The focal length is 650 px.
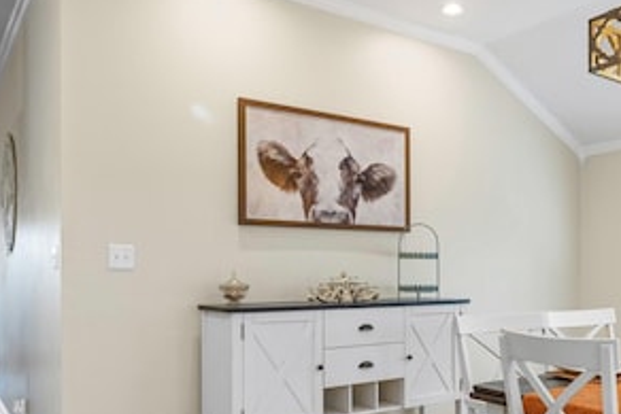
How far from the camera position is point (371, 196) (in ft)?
13.2

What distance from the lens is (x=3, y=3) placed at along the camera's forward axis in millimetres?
4284

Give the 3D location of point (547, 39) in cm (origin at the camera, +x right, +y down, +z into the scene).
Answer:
(159, -111, 427)

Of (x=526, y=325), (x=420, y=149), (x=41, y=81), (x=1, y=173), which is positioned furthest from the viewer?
(x=1, y=173)

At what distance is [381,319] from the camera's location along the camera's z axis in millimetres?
3489

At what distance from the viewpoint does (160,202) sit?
339 cm

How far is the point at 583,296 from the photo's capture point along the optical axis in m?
5.11

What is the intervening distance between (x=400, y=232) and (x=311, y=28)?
135 cm

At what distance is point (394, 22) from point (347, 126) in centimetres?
80

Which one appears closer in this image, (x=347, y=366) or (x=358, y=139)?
(x=347, y=366)

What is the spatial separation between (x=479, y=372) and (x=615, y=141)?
2.17m

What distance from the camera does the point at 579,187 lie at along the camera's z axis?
17.1 ft

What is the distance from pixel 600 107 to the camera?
4656 mm

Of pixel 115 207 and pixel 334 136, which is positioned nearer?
pixel 115 207

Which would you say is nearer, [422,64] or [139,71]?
[139,71]

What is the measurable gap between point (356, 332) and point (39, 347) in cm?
172

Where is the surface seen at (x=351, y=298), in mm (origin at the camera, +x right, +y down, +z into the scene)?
(244, 524, 3613)

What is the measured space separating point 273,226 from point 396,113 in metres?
1.18

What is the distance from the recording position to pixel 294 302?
346cm

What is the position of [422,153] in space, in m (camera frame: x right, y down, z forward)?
(0.76, -0.35, 4.32)

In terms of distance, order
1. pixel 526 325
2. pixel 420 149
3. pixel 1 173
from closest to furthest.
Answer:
pixel 526 325 → pixel 420 149 → pixel 1 173

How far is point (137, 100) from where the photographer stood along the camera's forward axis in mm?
3369

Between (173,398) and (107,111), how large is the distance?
1.45 meters
